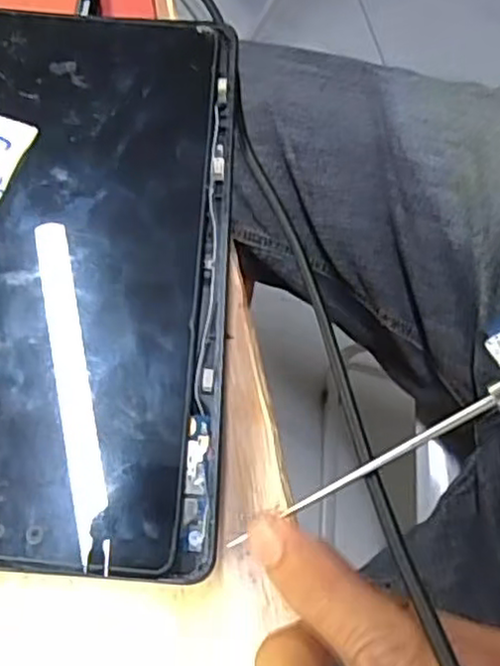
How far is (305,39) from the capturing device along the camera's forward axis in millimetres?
1241

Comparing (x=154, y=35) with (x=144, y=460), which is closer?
(x=144, y=460)

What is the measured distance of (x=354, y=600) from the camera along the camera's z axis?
166 mm

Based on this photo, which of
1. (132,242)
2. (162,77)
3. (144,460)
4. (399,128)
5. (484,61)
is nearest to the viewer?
(144,460)

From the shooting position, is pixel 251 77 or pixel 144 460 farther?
pixel 251 77

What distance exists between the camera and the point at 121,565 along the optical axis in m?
0.20

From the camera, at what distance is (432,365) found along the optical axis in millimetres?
494

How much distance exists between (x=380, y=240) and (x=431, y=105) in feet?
0.31

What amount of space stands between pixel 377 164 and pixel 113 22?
0.25 m

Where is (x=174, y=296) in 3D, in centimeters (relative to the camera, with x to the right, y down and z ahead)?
(-2.6, -1.2, 23.0)

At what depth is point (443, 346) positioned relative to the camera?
488 mm

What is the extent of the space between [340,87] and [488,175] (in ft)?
0.38

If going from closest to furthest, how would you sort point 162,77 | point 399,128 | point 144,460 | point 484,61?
point 144,460, point 162,77, point 399,128, point 484,61

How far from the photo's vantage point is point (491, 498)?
0.42 metres

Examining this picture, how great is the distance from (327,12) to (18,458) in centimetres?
118.9

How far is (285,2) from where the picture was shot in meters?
1.17

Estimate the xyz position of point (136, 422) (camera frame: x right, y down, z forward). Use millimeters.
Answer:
(-36, 28, 212)

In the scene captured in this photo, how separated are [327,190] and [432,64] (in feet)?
3.15

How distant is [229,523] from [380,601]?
0.07 metres

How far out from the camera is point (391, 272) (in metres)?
0.49

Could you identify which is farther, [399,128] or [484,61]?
[484,61]

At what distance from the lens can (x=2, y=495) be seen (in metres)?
0.20

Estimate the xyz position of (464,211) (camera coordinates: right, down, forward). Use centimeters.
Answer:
(13.8, -7.9, 47.3)
